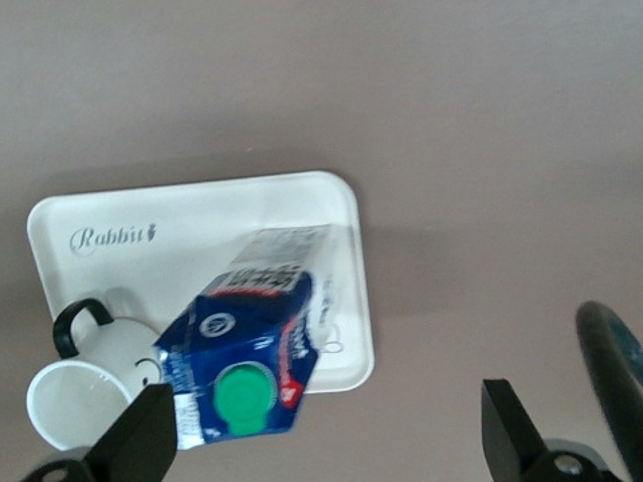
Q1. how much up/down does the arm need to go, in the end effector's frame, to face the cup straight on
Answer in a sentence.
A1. Looking through the wrist camera, the vertical separation between the gripper's forward line and the cup is 15.7 centimetres down.

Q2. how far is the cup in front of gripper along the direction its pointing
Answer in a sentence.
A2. The remaining forward travel before the fingers are even with the cup is 30.7 centimetres.

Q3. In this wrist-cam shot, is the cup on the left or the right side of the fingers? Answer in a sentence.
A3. With respect to the fingers, the cup is located on the left.

